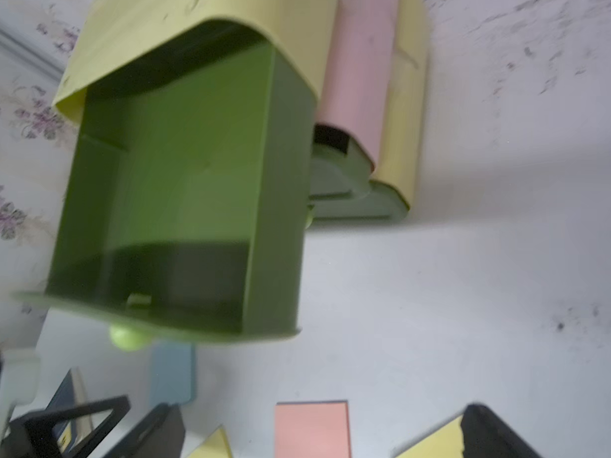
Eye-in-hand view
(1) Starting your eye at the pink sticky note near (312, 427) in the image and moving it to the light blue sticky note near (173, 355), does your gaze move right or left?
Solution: Left
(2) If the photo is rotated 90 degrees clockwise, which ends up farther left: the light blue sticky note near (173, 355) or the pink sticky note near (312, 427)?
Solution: The pink sticky note
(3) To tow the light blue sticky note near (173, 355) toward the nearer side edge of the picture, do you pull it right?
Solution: No
